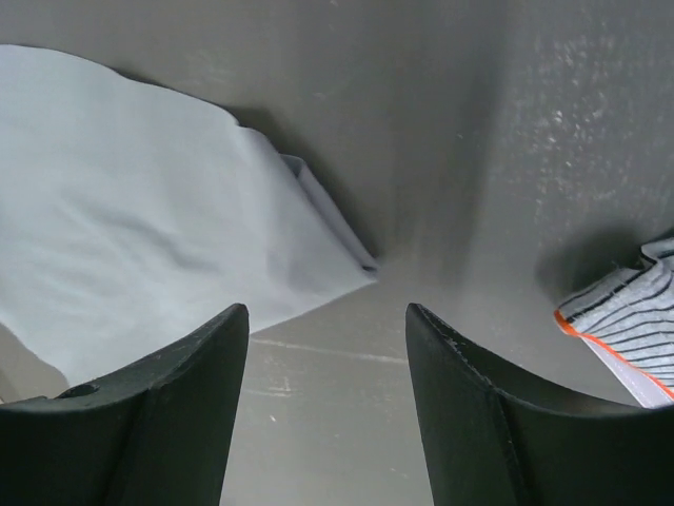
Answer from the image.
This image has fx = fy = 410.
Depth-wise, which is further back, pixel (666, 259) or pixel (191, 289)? pixel (191, 289)
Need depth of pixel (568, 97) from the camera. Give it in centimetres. around 11.7 centimeters
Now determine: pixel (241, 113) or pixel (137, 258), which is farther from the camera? pixel (137, 258)
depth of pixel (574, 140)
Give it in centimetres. around 12.2 centimeters
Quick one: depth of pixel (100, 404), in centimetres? around 6.2 centimeters
